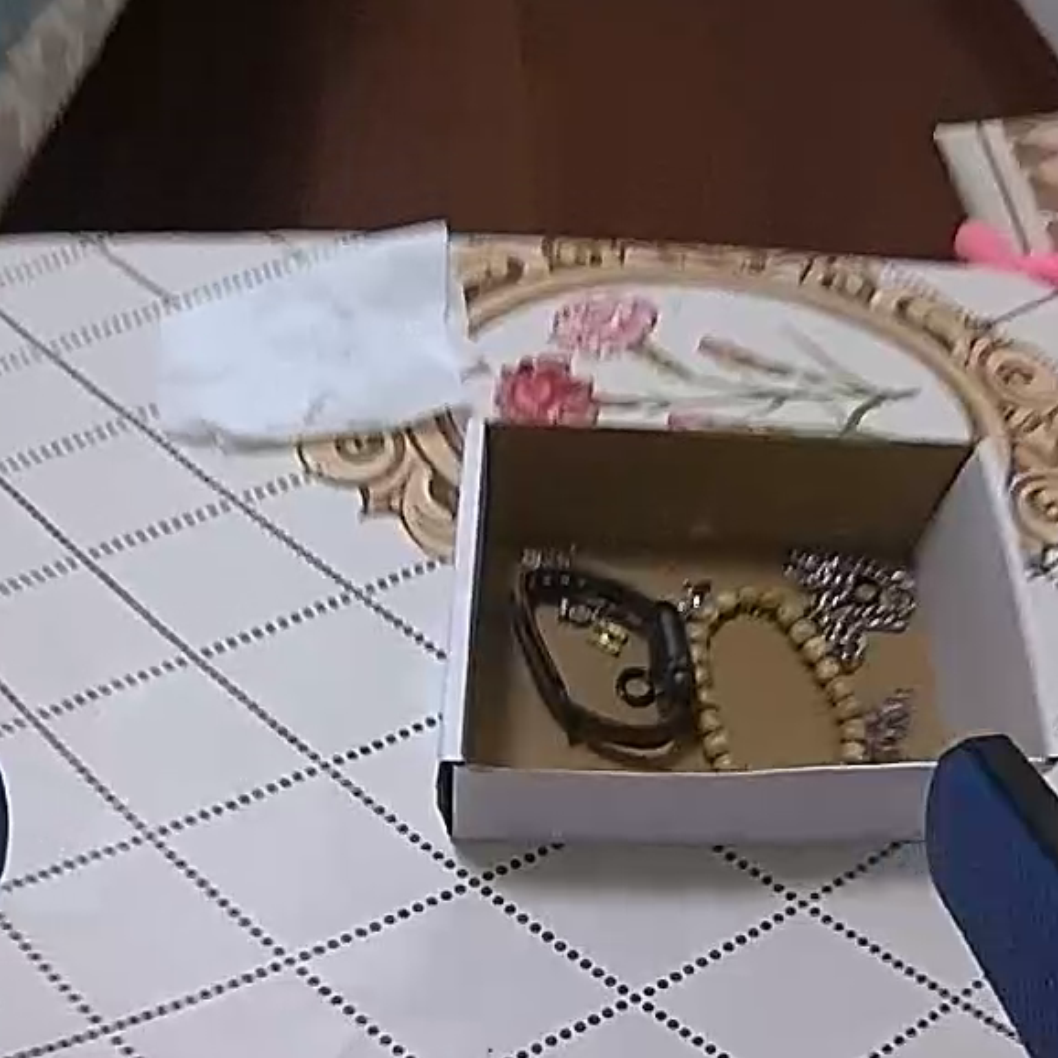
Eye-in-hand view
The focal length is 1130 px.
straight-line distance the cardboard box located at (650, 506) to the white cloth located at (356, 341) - 5.9 in.
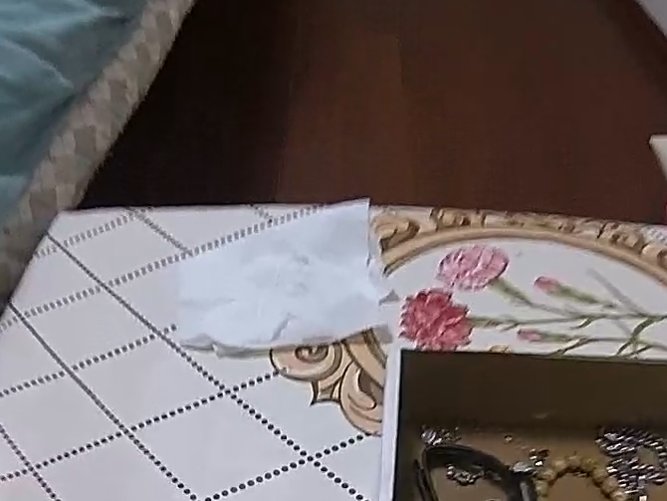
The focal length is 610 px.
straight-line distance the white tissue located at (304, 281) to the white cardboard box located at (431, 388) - 4.8 in.
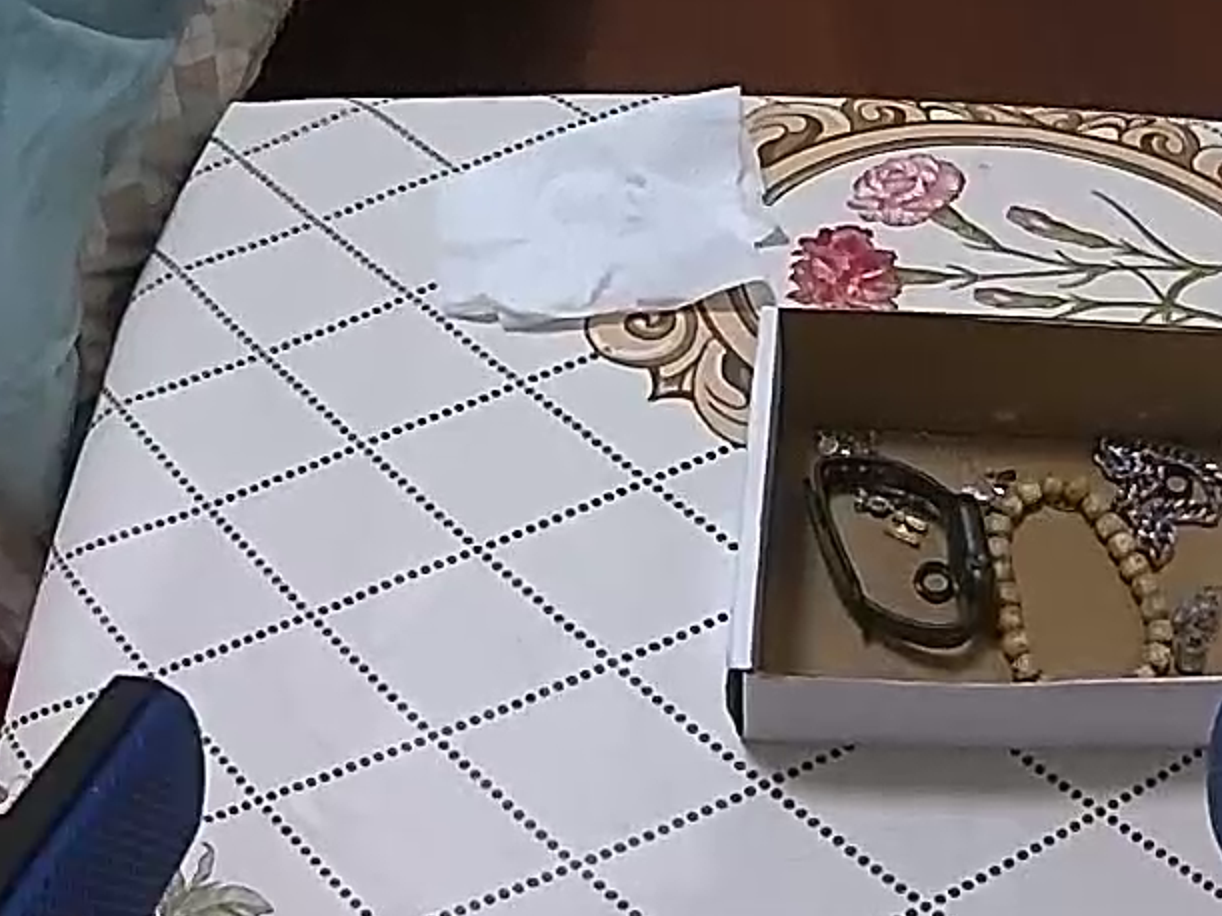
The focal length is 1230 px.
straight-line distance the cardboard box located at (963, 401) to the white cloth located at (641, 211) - 6.0 in.
